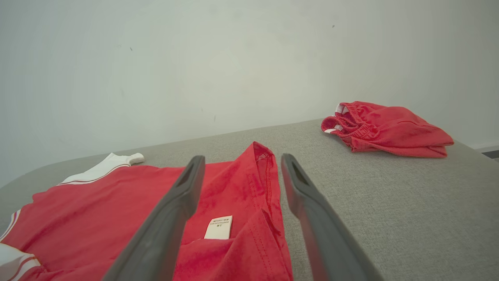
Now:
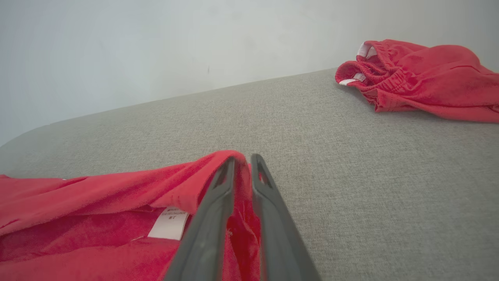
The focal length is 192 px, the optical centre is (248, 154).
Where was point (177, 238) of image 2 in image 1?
[226, 237]
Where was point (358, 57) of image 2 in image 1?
[336, 113]
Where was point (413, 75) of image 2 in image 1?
[375, 126]
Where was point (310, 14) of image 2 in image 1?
[297, 78]
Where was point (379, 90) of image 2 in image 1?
[352, 137]
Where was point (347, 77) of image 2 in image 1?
[329, 127]
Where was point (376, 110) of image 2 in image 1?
[352, 151]
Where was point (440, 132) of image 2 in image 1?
[396, 165]
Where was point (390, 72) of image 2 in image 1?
[358, 125]
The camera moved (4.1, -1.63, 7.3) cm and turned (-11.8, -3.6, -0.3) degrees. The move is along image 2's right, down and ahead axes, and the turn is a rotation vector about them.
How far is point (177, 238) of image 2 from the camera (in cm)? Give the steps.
Match in image 1: (226, 237)
Lens distortion: small
Corrected for the turn = (226, 237) rotated by (11.8, 3.6, 0.3) degrees = (239, 193)
Shift in x = 239 - 177 = 62 px
Pixels from centre = 239 - 248 = -9 px
Depth = (focal length · move right - pixels from centre · move ahead) / shift = (192 · 4.1 - (-9) · 7.3) / 62 = (787.2 - (-65.7)) / 62 = 852.9 / 62 = 13.8 cm
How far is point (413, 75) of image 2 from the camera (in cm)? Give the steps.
Match in image 1: (375, 126)
Lens distortion: too large to triangulate
Depth by eye ≈ 20.8 cm
